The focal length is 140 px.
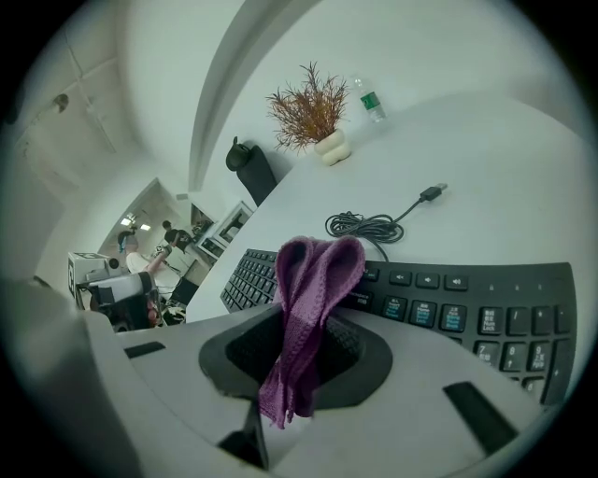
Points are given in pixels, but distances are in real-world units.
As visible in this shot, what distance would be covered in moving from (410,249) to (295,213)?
250mm

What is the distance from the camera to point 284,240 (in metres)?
0.27

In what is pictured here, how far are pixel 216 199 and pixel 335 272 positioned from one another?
2452 mm

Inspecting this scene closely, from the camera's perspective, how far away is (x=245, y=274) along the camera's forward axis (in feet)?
0.82

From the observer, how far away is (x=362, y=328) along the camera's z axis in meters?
0.06

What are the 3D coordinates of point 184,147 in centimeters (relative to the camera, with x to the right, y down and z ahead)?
(-111.4, -87.1, 102.8)

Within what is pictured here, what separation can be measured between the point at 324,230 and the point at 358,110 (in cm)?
63.1

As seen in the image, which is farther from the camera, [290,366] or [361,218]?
[361,218]

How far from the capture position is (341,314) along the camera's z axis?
81 mm

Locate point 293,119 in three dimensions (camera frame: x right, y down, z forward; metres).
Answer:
(-0.011, -0.314, 0.313)

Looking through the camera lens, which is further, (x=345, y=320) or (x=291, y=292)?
(x=291, y=292)

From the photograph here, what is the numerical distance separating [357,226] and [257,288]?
0.16 metres

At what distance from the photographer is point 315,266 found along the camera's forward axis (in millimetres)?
93

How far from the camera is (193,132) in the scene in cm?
81.5

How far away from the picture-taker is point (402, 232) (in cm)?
12.2

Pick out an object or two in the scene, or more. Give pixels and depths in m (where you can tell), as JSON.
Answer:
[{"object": "bottle", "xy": [371, 100]}, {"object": "cloth", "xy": [310, 308], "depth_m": 0.082}]

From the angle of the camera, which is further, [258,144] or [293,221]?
[258,144]

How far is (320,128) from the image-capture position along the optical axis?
32.2 cm
